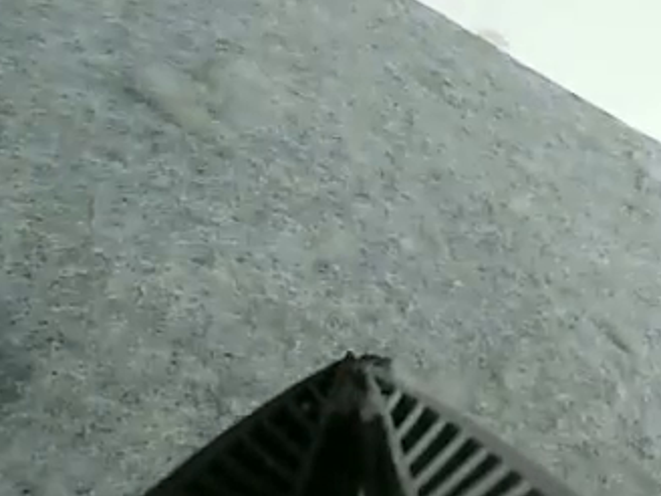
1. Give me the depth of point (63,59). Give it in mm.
Depth: 306 millimeters.
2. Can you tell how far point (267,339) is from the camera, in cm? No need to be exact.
Somewhere near 26 centimeters.
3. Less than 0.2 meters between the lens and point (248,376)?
no
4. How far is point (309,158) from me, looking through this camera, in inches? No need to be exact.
It's 13 inches away.
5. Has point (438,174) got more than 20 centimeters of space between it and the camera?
yes
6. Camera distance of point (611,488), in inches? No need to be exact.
Maybe 11 inches.
